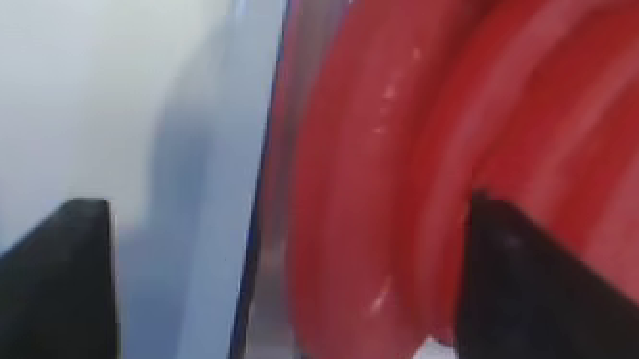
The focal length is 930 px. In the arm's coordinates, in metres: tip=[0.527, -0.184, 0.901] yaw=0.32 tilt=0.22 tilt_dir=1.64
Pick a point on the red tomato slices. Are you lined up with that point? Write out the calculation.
Red tomato slices: pixel (576, 146)
Going straight down, the gripper lands at: (280, 215)
Error right in the image ≈ 0.046 m
Error up in the image ≈ 0.010 m
Image right, in the arm's axes = (cos(yaw), sin(yaw)) = (cos(0.32), sin(0.32)) = (0.949, 0.315)
Image up, in the arm's axes = (-sin(yaw), cos(yaw)) = (-0.315, 0.949)
Move = error right · image right + error up · image up = 0.046 · (0.949, 0.315) + 0.010 · (-0.315, 0.949) = (0.041, 0.024) m
New position = tip + move = (0.527, -0.184) + (0.041, 0.024) = (0.568, -0.160) m
Distance to move = √(0.041² + 0.024²) = 0.048 m
Lined up (within 0.02 m)? 0.048 ≥ 0.02, so no
